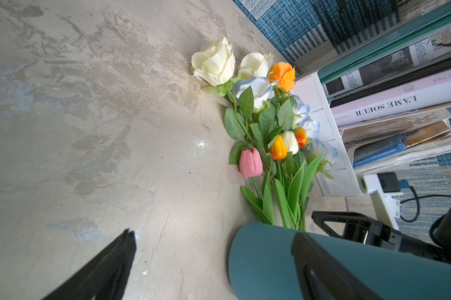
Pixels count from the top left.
<question>Could you tell me how far to the left or right the pink tulip at pixel (251,163) is from the fingers? Reply in plain English.</question>
<answer>That's 2.2 in right.</answer>
<question>After going 2.7 in forward, am I still short of the pink tulip at pixel (251,163)? Reply YES or NO.</question>
<answer>YES</answer>
